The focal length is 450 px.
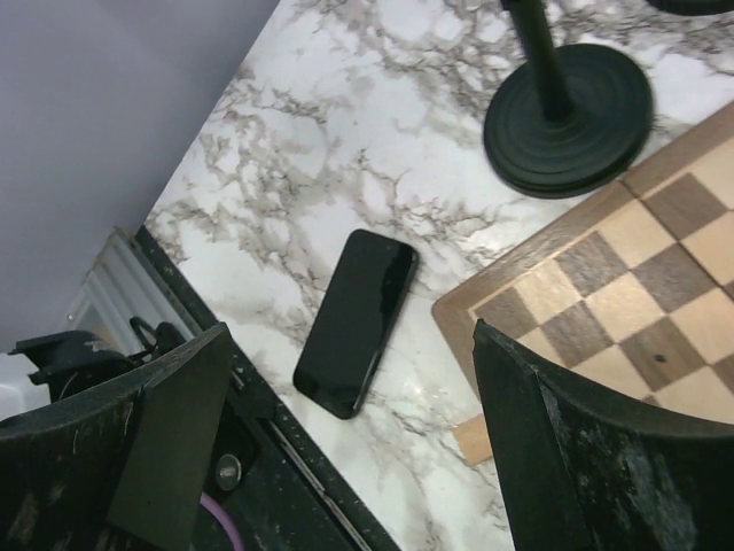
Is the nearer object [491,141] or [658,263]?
[658,263]

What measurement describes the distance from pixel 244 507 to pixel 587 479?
383 millimetres

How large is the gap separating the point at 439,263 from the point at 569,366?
12.3 centimetres

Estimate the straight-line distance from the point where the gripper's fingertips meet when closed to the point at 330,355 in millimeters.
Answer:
227

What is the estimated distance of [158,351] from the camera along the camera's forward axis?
1.565 ft

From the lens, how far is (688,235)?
0.244 m

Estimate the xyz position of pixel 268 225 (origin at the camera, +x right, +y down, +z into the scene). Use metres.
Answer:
(-0.102, -0.053, 0.454)

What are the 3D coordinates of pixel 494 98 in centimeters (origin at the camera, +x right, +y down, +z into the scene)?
(9.5, -13.7, 34.1)

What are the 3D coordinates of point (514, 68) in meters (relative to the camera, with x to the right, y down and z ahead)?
(0.114, -0.165, 0.353)

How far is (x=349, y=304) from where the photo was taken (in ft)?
1.217

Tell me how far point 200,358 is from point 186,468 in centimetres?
2.8

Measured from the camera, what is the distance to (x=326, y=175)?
0.429 metres

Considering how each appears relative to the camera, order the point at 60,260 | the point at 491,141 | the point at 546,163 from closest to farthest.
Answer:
the point at 546,163 < the point at 491,141 < the point at 60,260

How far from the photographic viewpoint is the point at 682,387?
0.231 metres

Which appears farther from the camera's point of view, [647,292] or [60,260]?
[60,260]

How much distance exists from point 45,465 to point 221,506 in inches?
15.03

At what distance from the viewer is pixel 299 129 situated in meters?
0.464

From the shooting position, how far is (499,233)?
32.8 centimetres

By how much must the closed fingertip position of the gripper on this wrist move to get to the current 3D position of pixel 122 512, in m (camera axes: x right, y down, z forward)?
(-0.042, 0.025, -0.064)

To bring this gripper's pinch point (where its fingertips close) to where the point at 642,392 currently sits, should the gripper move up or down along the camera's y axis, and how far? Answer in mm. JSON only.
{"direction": "down", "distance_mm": 41}

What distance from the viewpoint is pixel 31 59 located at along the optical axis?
0.451 metres

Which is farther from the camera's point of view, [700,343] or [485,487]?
[485,487]

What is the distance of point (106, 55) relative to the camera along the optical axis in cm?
48.9

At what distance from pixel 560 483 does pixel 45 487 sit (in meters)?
0.085

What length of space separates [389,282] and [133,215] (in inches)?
16.96

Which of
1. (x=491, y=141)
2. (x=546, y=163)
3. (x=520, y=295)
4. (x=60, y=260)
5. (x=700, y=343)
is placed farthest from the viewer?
(x=60, y=260)

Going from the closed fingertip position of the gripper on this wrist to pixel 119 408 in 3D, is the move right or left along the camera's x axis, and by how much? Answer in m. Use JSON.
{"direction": "left", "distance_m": 0.042}
